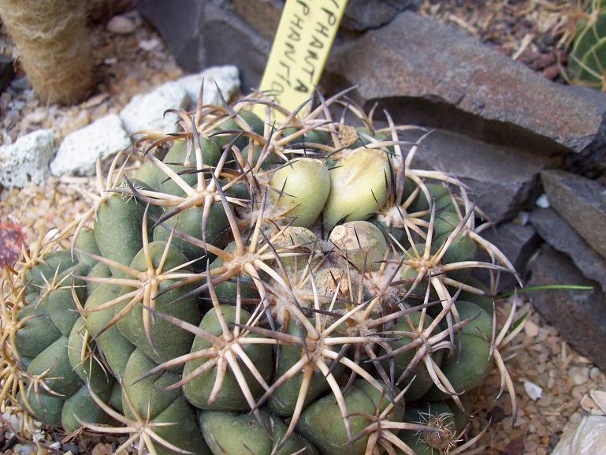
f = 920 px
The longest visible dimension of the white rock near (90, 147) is 2 inches.
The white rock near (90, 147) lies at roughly 24 inches from the camera.
